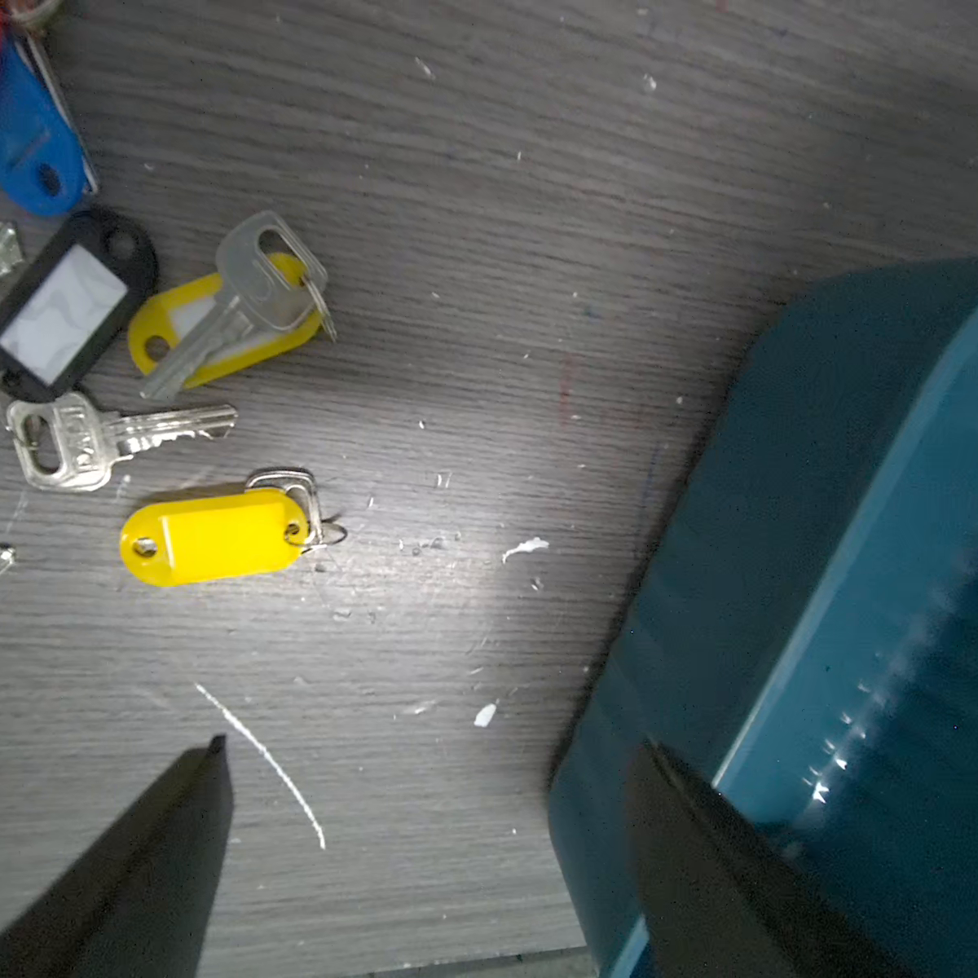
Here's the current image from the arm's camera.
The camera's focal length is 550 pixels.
How far are the fingers' ends from the bare silver key near x=95, y=436? A rough figure will do. Write numbers in words.
Eleven centimetres
Along the tool's pointing axis, how far past the tip is the yellow-tagged key near x=171, y=314? A rough figure will do. Write numbers in words.
Seven centimetres
Give the along-axis distance from the fingertip plane to the black-tagged key near x=85, y=287. A rough figure will do. Write numbers in words.
Seven centimetres
In which direction and by how much should the end effector translate sideways to align with the black-tagged key near x=85, y=287? A rough figure will do. Write numbers in words.
Eight centimetres left
The gripper should point straight at the yellow-tagged key near x=171, y=314. How far must it move in each in-plane direction? A rough figure will do. Write numbers in words.
Six centimetres left / six centimetres up
Does the robot need to move its hand up or down, as its camera sees things, to point at the black-tagged key near x=85, y=287?
Up
